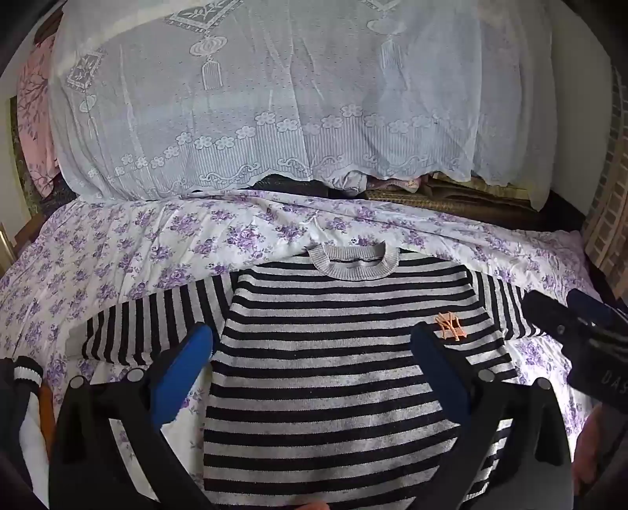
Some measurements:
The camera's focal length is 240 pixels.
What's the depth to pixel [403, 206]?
54.6 centimeters
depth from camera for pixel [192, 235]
44.2 centimeters
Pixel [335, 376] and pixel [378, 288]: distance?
16.6 centimeters
